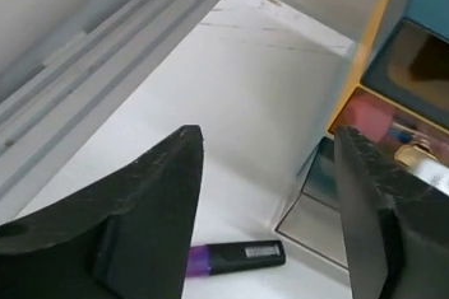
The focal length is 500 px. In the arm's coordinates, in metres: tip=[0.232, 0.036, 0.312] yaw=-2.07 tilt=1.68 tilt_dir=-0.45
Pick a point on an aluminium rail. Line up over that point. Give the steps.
Aluminium rail: pixel (40, 113)
Spot straight below the gripper: below the image
Error right in the image ~ -0.141 m
Error up in the image ~ 0.239 m
Image right, in the arm's axes = (cos(yaw), sin(yaw)) = (cos(-2.07), sin(-2.07)) = (-0.479, -0.878)
Image up, in the arm's axes = (-sin(yaw), cos(yaw)) = (0.878, -0.479)
Move = error right * image right + error up * image up = -0.141 * (-0.479, -0.878) + 0.239 * (0.878, -0.479) = (0.277, 0.009) m
Target = tip + move = (0.232, 0.036) + (0.277, 0.009) = (0.509, 0.045) m
Distance to move = sqrt(0.277**2 + 0.009**2) = 0.277 m
Lined up before moving (within 0.02 m)? 0.277 >= 0.02, so no
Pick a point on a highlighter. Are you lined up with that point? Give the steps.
Highlighter: pixel (236, 255)
Spot straight below the gripper: below the image
Error right in the image ~ 0.065 m
Error up in the image ~ 0.109 m
Image right, in the arm's axes = (cos(yaw), sin(yaw)) = (cos(-2.07), sin(-2.07)) = (-0.479, -0.878)
Image up, in the arm's axes = (-sin(yaw), cos(yaw)) = (0.878, -0.479)
Move = error right * image right + error up * image up = 0.065 * (-0.479, -0.878) + 0.109 * (0.878, -0.479) = (0.065, -0.109) m
Target = tip + move = (0.232, 0.036) + (0.065, -0.109) = (0.297, -0.073) m
Distance to move = sqrt(0.065**2 + (-0.109)**2) = 0.127 m
Lined up (within 0.02 m)? 0.127 >= 0.02, so no
